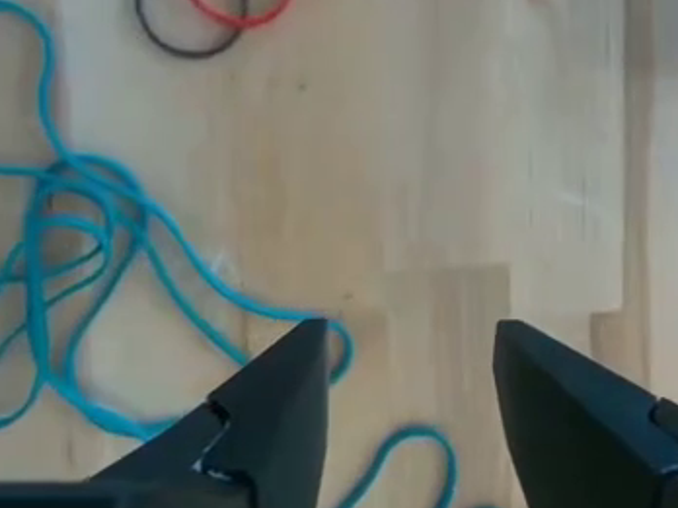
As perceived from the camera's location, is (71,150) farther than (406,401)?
No

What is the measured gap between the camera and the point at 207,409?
7.3 cm

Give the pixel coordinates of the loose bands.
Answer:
[39,279]

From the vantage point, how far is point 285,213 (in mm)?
196

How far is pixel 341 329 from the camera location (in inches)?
8.01

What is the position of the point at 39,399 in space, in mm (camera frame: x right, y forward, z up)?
(-87, 188, -43)

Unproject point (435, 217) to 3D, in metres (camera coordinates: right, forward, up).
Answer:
(0.032, 0.205, 0.012)

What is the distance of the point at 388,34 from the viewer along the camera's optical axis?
19.6cm

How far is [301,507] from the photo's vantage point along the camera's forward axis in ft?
0.26

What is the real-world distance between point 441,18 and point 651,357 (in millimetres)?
142

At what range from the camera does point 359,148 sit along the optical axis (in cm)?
19.8

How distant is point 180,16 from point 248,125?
1.43 inches

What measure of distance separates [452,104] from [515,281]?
6.3 centimetres

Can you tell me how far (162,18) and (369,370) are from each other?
0.408 feet

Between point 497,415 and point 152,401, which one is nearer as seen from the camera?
point 152,401

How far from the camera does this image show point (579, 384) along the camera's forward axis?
0.259 feet

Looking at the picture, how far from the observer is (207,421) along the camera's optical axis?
0.07m
